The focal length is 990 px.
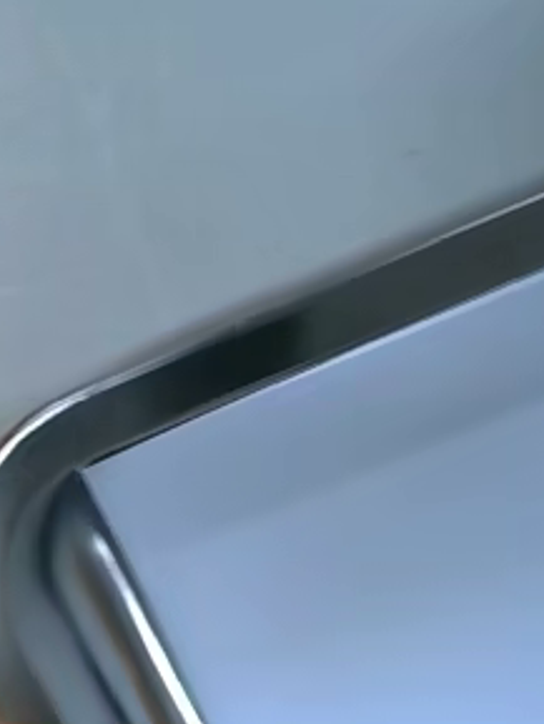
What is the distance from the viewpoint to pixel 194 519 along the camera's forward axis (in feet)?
0.659

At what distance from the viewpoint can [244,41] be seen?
183 mm

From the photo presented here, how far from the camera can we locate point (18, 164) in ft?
0.596

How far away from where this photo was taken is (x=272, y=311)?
0.164 metres

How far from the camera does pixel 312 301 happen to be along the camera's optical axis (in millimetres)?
164

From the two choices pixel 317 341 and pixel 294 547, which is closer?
pixel 317 341

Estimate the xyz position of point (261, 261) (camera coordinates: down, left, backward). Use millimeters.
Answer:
(-19, 2, -194)

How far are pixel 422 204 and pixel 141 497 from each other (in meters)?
0.080

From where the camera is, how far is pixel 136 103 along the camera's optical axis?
18.2cm

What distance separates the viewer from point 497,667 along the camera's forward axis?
220 mm

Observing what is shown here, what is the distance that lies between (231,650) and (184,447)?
4.7 cm

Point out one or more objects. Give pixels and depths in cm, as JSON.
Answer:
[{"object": "tray", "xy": [304, 324], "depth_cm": 16.5}]

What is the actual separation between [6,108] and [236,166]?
0.045 m

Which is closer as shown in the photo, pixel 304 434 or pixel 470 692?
pixel 304 434

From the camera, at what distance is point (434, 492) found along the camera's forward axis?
0.208 m

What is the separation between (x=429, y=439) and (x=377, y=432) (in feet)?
0.036

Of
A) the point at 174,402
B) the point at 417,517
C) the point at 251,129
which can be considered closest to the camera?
the point at 174,402

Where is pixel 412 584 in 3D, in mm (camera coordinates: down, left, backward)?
(47, -29, -212)
